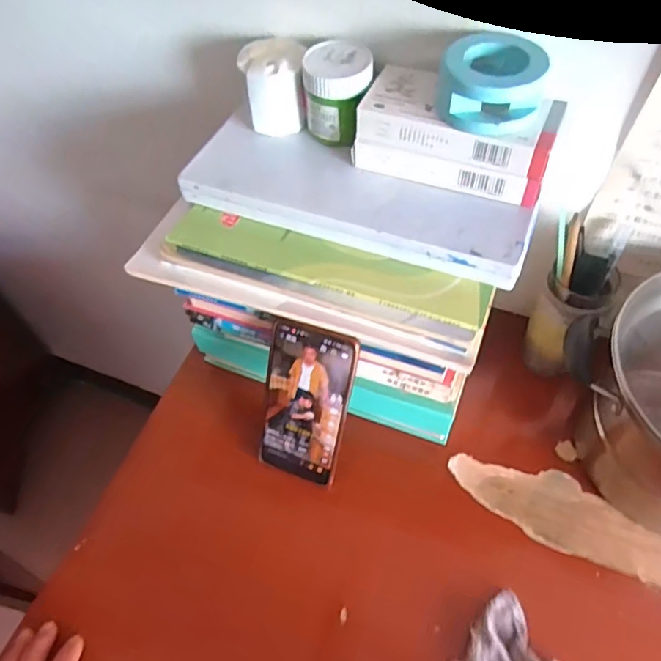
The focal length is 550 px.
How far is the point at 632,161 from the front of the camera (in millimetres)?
441

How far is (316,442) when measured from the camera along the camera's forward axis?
504 mm

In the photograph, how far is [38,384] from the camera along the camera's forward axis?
153.1 cm

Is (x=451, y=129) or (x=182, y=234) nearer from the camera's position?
(x=451, y=129)

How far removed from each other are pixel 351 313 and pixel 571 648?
1.059ft

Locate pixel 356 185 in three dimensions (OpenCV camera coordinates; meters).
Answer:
(0.021, -0.119, 0.454)

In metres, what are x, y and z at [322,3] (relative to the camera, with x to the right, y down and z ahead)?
(-0.018, -0.763, 1.284)

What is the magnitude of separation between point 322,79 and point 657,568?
500mm

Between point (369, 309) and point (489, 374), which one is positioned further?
point (489, 374)

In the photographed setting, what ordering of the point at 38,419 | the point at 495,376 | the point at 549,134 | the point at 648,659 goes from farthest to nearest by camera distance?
the point at 38,419, the point at 495,376, the point at 648,659, the point at 549,134

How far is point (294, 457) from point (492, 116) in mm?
337

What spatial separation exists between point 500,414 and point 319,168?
1.326 ft

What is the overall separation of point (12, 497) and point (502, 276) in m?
1.554

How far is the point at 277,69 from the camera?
442 millimetres

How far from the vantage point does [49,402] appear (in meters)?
1.556

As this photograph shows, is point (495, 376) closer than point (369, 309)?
No

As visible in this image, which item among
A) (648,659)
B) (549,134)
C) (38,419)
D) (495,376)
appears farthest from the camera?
(38,419)

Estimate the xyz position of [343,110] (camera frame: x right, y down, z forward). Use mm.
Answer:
(10, -179, 447)

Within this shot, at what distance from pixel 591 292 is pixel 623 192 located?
0.090m

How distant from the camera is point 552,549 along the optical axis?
0.491m

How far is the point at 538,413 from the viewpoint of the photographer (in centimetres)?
67.4

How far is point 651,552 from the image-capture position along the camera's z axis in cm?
49.0

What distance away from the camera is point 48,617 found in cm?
47.4
